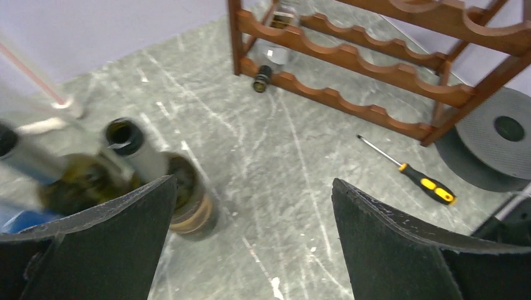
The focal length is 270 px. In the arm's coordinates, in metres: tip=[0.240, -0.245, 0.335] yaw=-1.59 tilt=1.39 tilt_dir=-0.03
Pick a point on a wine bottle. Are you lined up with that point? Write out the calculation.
Wine bottle: pixel (153, 164)
Where the gripper would land if lowered vertically: (248, 259)
Error right in the image ≈ -0.085 m
Error up in the image ≈ 0.044 m
Image right, in the arm's axes = (cos(yaw), sin(yaw)) = (cos(-1.59), sin(-1.59)) = (-0.019, -1.000)
Image up, in the arm's axes = (-sin(yaw), cos(yaw)) = (1.000, -0.019)
Move = error right · image right + error up · image up = -0.085 · (-0.019, -1.000) + 0.044 · (1.000, -0.019) = (0.046, 0.084) m
New position = tip + move = (0.240, -0.245) + (0.046, 0.084) = (0.286, -0.161) m
Length of the move = √(0.046² + 0.084²) = 0.096 m
Lined up (within 0.02 m)? 0.096 ≥ 0.02, so no
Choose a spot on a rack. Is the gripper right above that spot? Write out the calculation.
Rack: pixel (443, 15)
Where the gripper would land if lowered vertically: (248, 259)
Error right in the image ≈ 0.231 m
Error up in the image ≈ 0.256 m
Image right, in the arm's axes = (cos(yaw), sin(yaw)) = (cos(-1.59), sin(-1.59)) = (-0.019, -1.000)
Image up, in the arm's axes = (-sin(yaw), cos(yaw)) = (1.000, -0.019)
Move = error right · image right + error up · image up = 0.231 · (-0.019, -1.000) + 0.256 · (1.000, -0.019) = (0.252, -0.236) m
New position = tip + move = (0.240, -0.245) + (0.252, -0.236) = (0.492, -0.481) m
Length of the move = √(0.252² + (-0.236)²) = 0.345 m
Lined up (within 0.02 m)? 0.345 ≥ 0.02, so no
